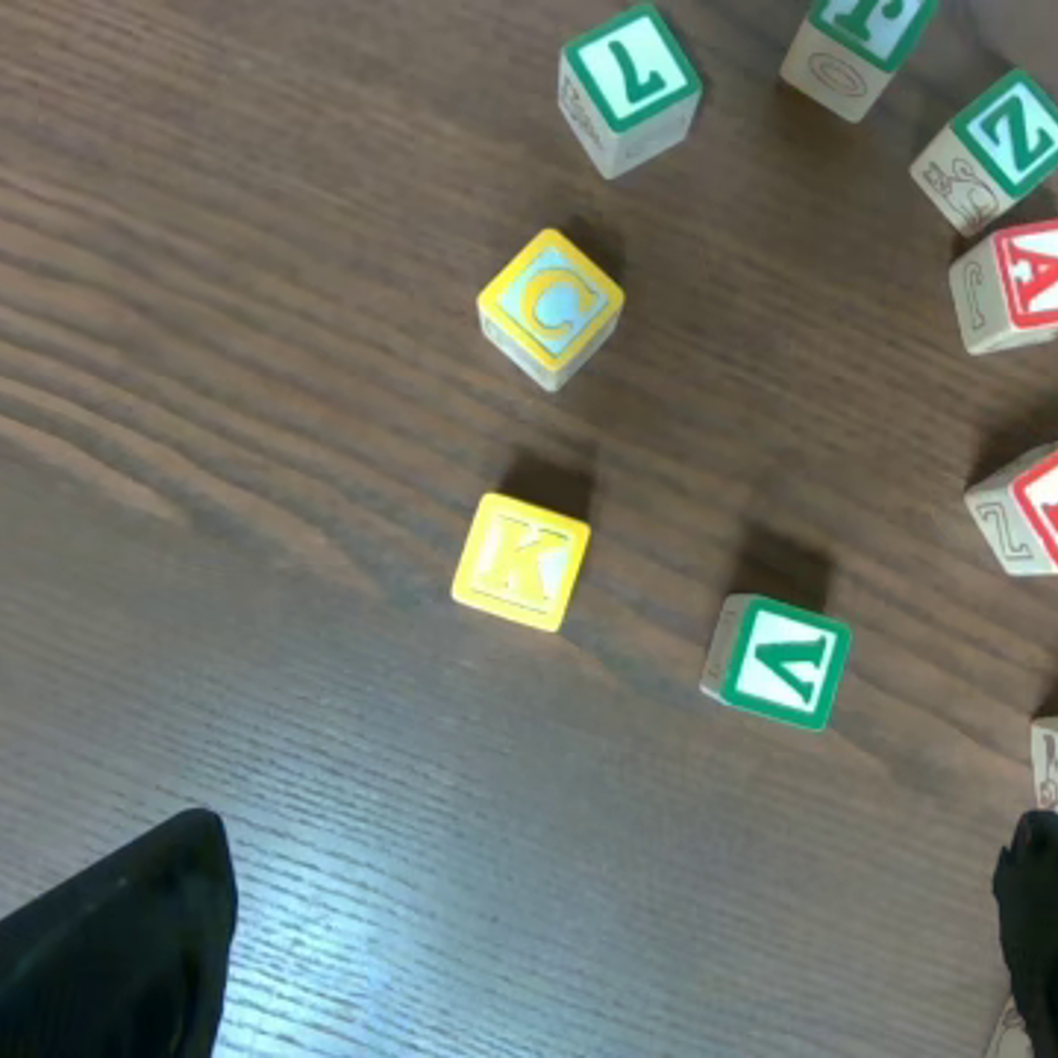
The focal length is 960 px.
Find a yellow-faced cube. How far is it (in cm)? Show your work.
Position in the image: (527, 545)
Opposite edges: (465, 544), (574, 580)
Size in pixels = √((574 - 465)² + (580 - 544)²) = 115 px
Actual size ≈ 3.0 cm
Depth = focal length × actual size / size in pixels = 960 × 3.0 / 115 = 25.0 cm
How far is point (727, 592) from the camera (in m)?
0.286
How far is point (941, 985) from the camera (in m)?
0.284
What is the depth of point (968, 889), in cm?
28.7
